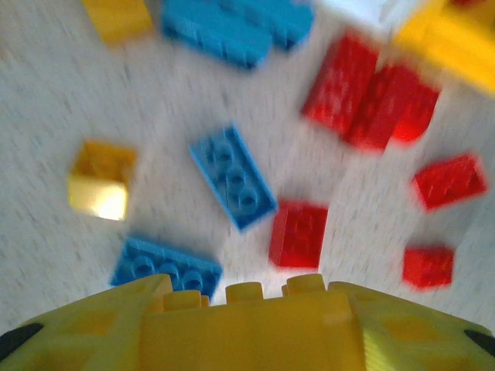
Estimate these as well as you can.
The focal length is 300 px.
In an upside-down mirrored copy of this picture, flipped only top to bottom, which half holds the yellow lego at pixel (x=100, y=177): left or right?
Left

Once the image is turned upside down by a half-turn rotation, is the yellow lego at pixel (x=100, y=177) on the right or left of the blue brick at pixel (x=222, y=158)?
Right

